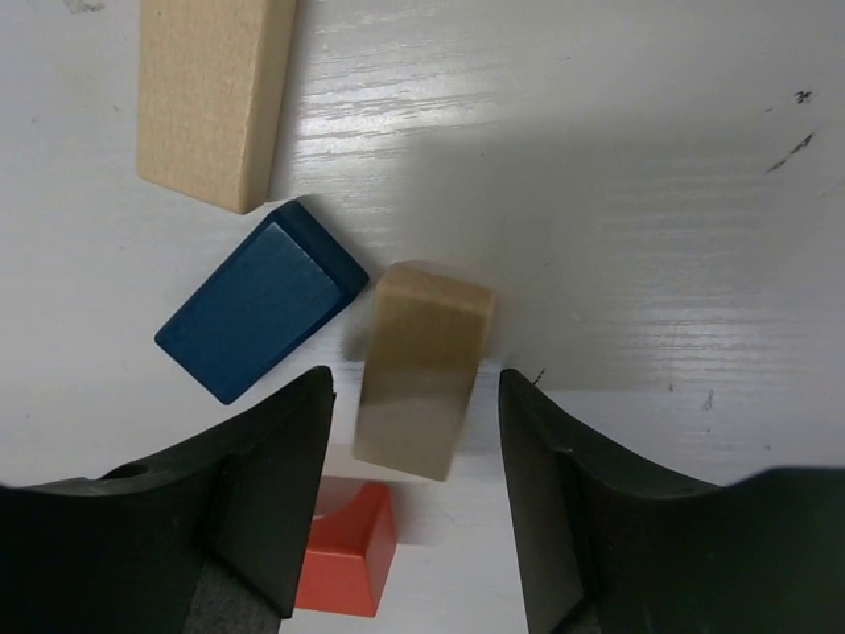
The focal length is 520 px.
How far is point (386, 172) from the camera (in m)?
0.130
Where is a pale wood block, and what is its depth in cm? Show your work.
Pixel: (213, 53)
Edges: (139, 102), (280, 106)
Apparent size = sqrt((280 - 139)^2 + (106 - 102)^2) = 141 px
True size: about 3.2 cm
Distance = focal length * true size / apparent size = 520 * 3.2 / 141 = 11.8 cm
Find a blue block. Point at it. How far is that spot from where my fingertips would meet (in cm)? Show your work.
Where the fingertips would meet: pixel (413, 379), depth: about 14.9 cm
Blue block: pixel (288, 278), depth: about 13.3 cm
Ahead = object depth - fingertip depth = 13.3 - 14.9 = -1.6 cm
Right of the fingertips: about -3.2 cm
Down from the fingertips: about -2.8 cm
Distance = sqrt(ahead^2 + right^2 + down^2) = sqrt((-1.6)^2 + (-3.2)^2 + (-2.8)^2) = 4.5 cm
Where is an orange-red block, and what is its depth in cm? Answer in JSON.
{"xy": [350, 551], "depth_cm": 15.3}
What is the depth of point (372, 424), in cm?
14.4
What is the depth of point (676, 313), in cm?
13.3
